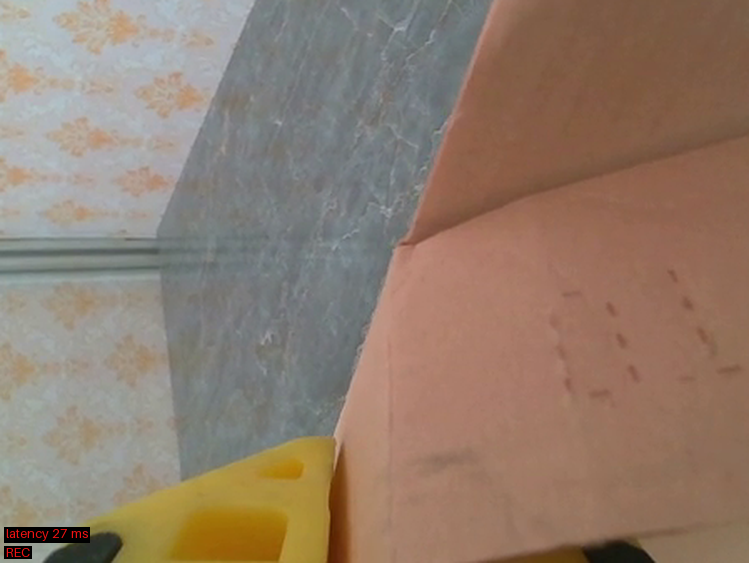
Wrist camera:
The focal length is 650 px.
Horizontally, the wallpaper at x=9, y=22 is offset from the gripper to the left.
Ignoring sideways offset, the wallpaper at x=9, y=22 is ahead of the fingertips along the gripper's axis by 37 cm.
